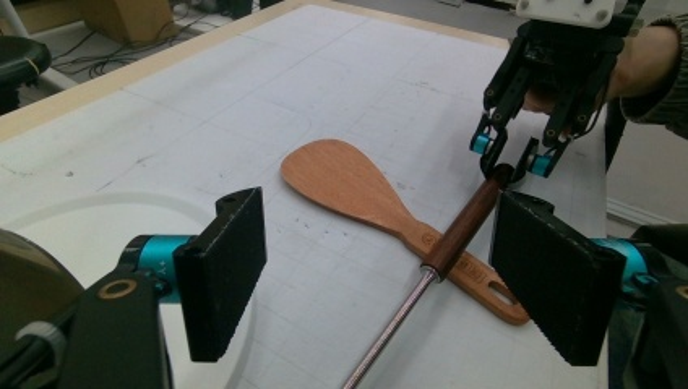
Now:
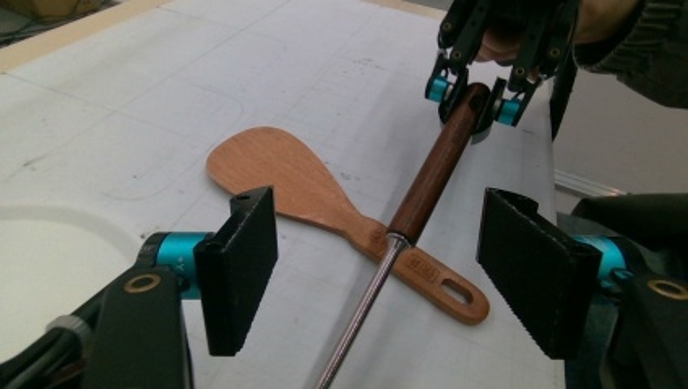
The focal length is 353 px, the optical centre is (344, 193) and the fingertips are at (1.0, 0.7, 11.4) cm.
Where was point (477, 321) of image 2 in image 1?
[522, 322]
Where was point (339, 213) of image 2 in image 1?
[395, 216]
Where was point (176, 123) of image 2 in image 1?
[254, 133]
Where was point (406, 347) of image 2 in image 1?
[452, 338]
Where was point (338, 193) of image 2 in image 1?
[394, 200]
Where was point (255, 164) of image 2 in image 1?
[322, 170]
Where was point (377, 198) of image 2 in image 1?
[430, 206]
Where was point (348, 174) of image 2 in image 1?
[403, 184]
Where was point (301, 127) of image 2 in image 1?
[362, 140]
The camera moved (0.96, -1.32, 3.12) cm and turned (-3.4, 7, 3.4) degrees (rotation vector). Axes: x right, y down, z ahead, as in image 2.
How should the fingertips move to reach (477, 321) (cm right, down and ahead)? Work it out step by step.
Same point in image 1: (522, 322)
Lens distortion: small
With the camera's turn undone = (522, 322) rotated by (3.4, -7, -3.4) degrees = (474, 284)
Disparity in y = 284 - 321 = -37 px
Pixels from centre = 284 - 193 = 91 px
Depth = (focal length * move down - pixels from centre * move ahead) / disparity = (353 * (-1.32) - 91 * 3.12) / (-37) = (-465.96 - 283.92) / (-37) = -749.88 / (-37) = 20.3 cm
Right of the camera = (x - centre x) * depth / focal length = (477 - 344) * 20.3 / 353 = 7.6 cm
Down from the camera = (y - centre y) * depth / focal length = (321 - 193) * 20.3 / 353 = 7.4 cm
Offset = (right, down, depth) - fingertips = (7.6, 7.4, 20.3) - (1.0, 0.7, 11.4) = (6.6, 6.7, 8.9) cm
Is that point where the fingertips would close? no
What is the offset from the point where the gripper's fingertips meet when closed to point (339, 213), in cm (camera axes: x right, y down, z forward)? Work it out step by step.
Same point in image 1: (395, 216)
Lens distortion: small
With the camera's turn undone = (395, 216) rotated by (3.4, -7, -3.4) degrees = (352, 193)
Disparity in y = 193 - 213 = -20 px
Pixels from centre = 193 - 193 = 0 px
Depth = (focal length * move down - pixels from centre * move ahead) / disparity = (353 * (-1.32) - 0 * 3.12) / (-20) = (-465.96 - 0) / (-20) = -465.96 / (-20) = 23.3 cm
Right of the camera = (x - centre x) * depth / focal length = (339 - 344) * 23.3 / 353 = -0.3 cm
Down from the camera = (y - centre y) * depth / focal length = (213 - 193) * 23.3 / 353 = 1.3 cm
Offset = (right, down, depth) - fingertips = (-0.3, 1.3, 23.3) - (1.0, 0.7, 11.4) = (-1.3, 0.6, 11.9) cm
Is that point where the fingertips would close? no
